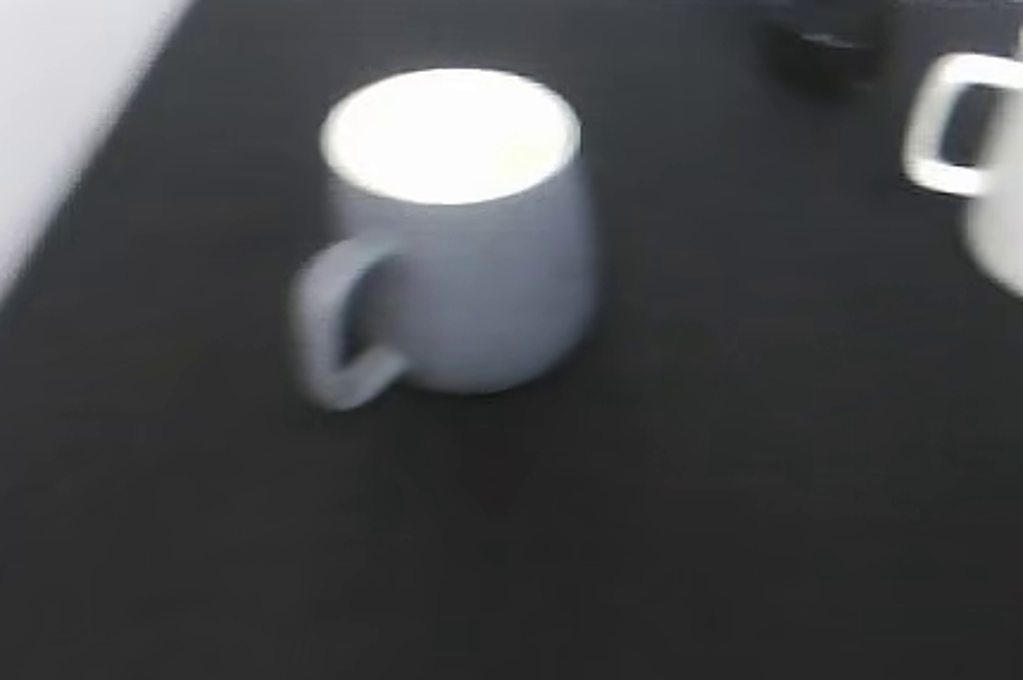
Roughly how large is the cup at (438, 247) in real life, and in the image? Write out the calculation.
Real size ≈ 10.7 cm
Edges: (419, 71), (454, 390)
Apparent size = sqrt((454 - 419)^2 + (390 - 71)^2) = 321 px
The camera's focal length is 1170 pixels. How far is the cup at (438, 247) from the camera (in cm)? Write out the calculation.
Depth = focal length * real size / apparent size = 1170 * 10.7 / 321 = 39.0 cm
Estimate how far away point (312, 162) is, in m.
0.505
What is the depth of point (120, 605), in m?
0.345
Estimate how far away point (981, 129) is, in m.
0.536
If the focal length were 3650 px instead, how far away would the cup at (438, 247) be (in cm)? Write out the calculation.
Depth = focal length * real size / apparent size = 3650 * 10.7 / 321 = 121.7 cm
